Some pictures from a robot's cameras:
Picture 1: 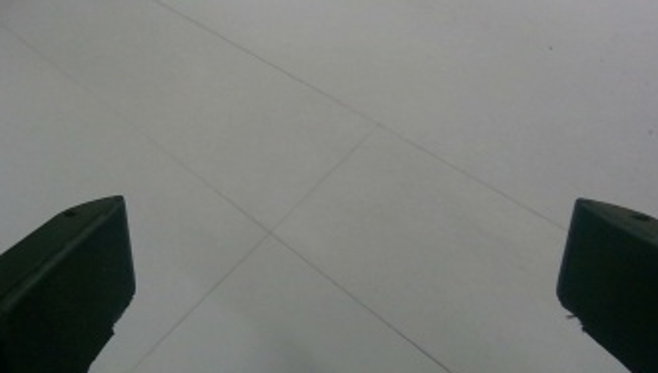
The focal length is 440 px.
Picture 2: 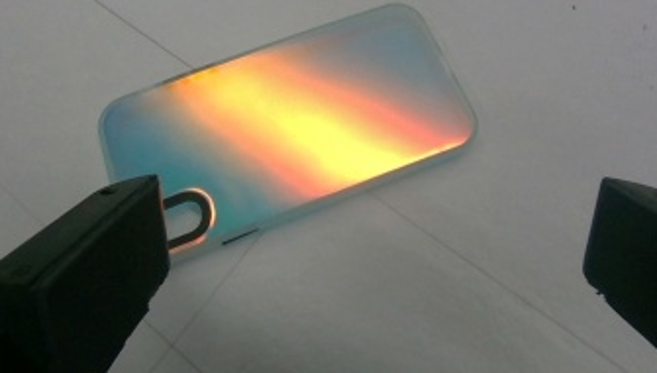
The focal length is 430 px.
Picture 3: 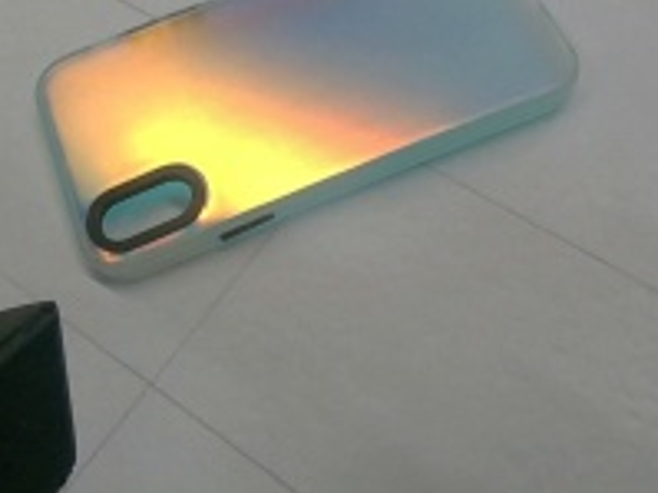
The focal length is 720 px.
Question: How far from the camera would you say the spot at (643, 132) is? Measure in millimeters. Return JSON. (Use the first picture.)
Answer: {"result_mm": 253}

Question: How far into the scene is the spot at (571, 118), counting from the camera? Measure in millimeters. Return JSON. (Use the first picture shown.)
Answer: {"result_mm": 259}

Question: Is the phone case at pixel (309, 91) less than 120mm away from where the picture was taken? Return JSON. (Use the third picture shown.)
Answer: {"result": false}

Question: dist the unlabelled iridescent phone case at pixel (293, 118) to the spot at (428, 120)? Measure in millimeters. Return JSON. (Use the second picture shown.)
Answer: {"result_mm": 58}

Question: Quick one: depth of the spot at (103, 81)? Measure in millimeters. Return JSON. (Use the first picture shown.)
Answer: {"result_mm": 280}

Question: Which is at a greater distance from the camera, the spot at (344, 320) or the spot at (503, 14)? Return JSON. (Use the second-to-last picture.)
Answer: {"result": "spot at (503, 14)"}

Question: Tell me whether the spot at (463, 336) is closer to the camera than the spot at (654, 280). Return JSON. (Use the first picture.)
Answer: {"result": false}

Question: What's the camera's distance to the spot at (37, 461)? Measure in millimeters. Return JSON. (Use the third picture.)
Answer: {"result_mm": 84}

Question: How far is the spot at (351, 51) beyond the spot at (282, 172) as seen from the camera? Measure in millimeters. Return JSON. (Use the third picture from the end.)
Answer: {"result_mm": 58}

